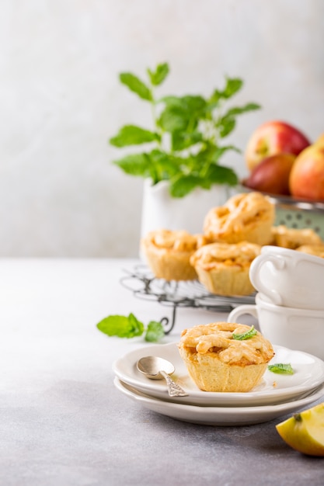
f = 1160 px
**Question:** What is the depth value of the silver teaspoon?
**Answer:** From the look of it, the silver teaspoon is 0.93 meters from the camera.

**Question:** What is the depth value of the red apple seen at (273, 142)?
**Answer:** From the look of it, the red apple seen at (273, 142) is 1.58 meters from the camera.

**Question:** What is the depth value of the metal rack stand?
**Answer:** From the look of it, the metal rack stand is 1.28 meters from the camera.

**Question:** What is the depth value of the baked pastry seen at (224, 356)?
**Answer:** From the look of it, the baked pastry seen at (224, 356) is 0.90 meters from the camera.

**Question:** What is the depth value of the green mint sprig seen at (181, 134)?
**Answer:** From the look of it, the green mint sprig seen at (181, 134) is 1.45 meters from the camera.

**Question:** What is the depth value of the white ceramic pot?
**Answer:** From the look of it, the white ceramic pot is 1.43 meters from the camera.

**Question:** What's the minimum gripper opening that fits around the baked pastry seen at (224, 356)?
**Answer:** The width across the baked pastry seen at (224, 356) works out to 0.07 meters.

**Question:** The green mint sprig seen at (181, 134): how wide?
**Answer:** The green mint sprig seen at (181, 134) measures 0.17 meters across.

